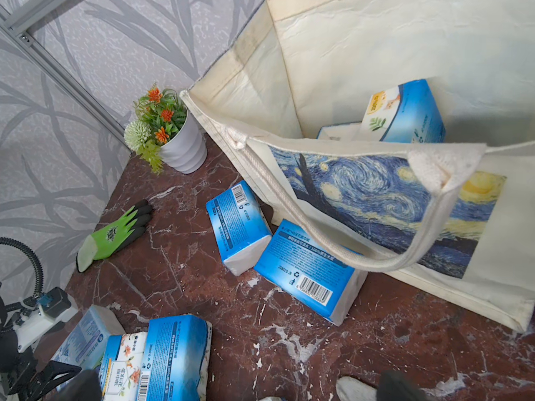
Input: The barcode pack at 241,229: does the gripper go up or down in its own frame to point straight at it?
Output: down
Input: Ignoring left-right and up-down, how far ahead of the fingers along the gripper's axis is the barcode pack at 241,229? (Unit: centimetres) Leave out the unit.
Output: 35.5
